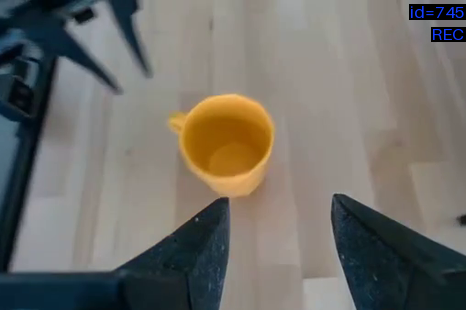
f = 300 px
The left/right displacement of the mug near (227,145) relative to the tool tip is 3.8 centimeters to the left.
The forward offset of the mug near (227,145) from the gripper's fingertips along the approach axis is 26.4 centimeters.
